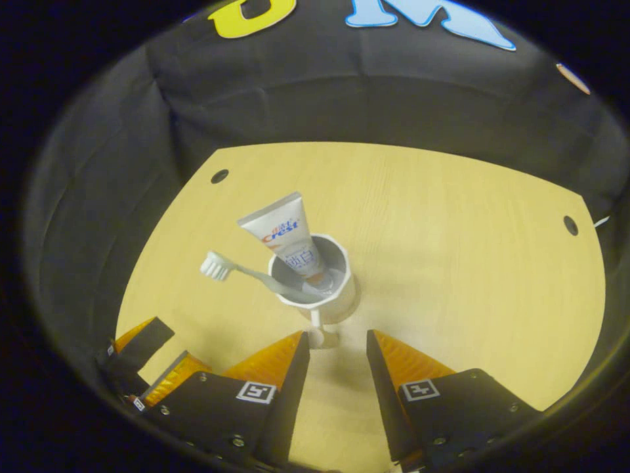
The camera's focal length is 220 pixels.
please estimate depth for the point at <514, 294>
Roughly is fine.
=> roughly 19 cm
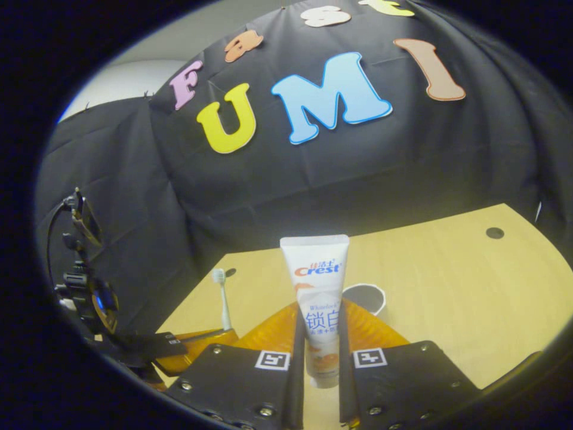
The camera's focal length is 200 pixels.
please estimate depth for the white toothpaste tube at <319, 292>
Roughly is fine.
=> roughly 11 cm
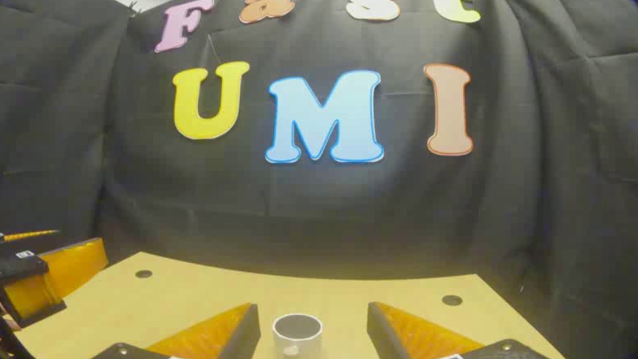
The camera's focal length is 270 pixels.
please estimate depth for the point at <450, 95>
Roughly is fine.
=> roughly 67 cm
